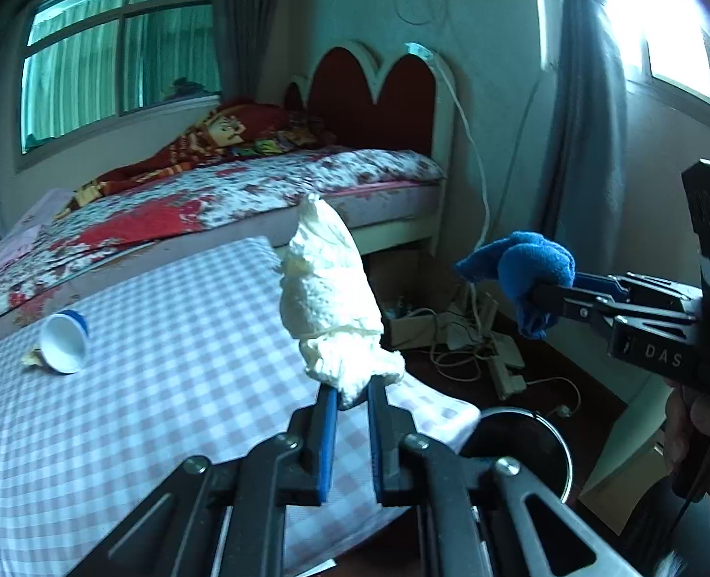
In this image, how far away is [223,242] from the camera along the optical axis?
24.13 inches

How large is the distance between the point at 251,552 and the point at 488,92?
1089mm

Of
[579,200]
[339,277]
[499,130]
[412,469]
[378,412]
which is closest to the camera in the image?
[412,469]

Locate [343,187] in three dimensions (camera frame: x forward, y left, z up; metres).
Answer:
(0.777, 0.030, 0.276)

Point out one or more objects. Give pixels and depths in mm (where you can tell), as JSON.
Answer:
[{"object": "round black trash bin", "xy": [520, 451], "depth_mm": 466}, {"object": "blue-rimmed paper cup", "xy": [64, 342]}, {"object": "yellowish crumpled paper", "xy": [33, 359]}, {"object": "checked tablecloth", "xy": [166, 366], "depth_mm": 284}, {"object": "crumpled white tissue wad", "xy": [329, 308], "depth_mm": 115}]

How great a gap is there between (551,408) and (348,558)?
27.26 inches

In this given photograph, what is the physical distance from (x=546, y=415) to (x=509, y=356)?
234 millimetres

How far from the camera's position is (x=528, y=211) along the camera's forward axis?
0.785 metres

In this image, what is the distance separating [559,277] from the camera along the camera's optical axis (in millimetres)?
148

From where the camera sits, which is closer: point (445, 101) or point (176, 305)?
point (176, 305)

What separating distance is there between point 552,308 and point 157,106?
220.6cm

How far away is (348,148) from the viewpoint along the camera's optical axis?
4.293 ft

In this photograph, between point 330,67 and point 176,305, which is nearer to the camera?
point 176,305

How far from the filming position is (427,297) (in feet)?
3.436

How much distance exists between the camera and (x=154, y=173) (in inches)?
42.81

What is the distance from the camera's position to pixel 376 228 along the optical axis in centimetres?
90.1

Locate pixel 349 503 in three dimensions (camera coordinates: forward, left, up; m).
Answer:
(0.177, 0.004, -0.158)

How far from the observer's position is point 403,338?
2.929 ft
